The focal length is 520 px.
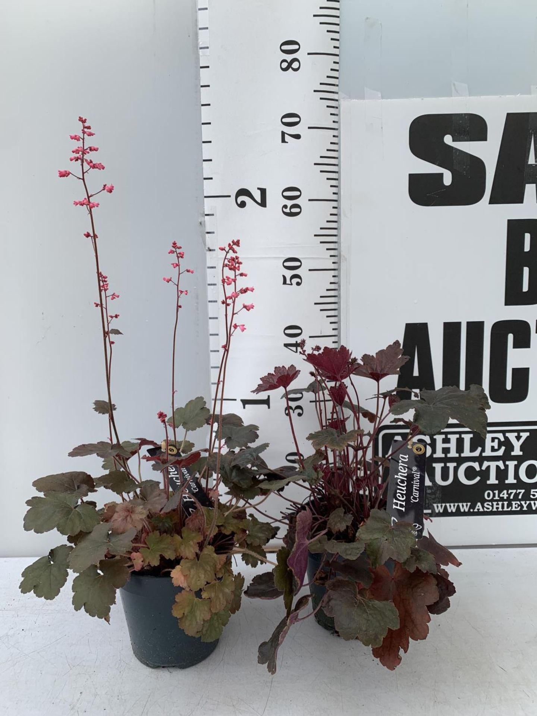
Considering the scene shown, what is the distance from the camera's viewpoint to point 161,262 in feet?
3.85

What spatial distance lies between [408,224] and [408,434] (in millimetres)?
472

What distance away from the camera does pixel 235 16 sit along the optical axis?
1.06m

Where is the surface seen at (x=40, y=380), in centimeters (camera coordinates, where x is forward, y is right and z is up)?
(121, -54, -5)

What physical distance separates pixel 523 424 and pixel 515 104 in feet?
2.34

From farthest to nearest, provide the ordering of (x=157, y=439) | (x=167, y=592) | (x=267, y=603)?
(x=157, y=439) → (x=267, y=603) → (x=167, y=592)

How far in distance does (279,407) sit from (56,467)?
565mm

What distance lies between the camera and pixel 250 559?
34.8 inches

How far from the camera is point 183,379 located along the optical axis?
121 cm

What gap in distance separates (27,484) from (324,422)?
2.40 ft

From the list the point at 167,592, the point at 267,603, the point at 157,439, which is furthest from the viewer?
the point at 157,439

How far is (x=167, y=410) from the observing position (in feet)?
4.02

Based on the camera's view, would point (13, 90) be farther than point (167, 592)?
Yes

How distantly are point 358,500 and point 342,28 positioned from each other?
0.97 m

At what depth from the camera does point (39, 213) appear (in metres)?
1.16

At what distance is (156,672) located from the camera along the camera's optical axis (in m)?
0.86

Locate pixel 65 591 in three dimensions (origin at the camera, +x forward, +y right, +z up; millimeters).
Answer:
(1134, -446, -514)

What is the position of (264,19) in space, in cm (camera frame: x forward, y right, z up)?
(106, -1, 69)

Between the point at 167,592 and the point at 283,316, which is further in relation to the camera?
the point at 283,316

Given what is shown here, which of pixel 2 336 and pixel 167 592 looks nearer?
pixel 167 592

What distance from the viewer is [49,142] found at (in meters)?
1.14

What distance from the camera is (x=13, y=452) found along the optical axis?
4.06ft

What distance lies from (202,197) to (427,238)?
1.68 feet
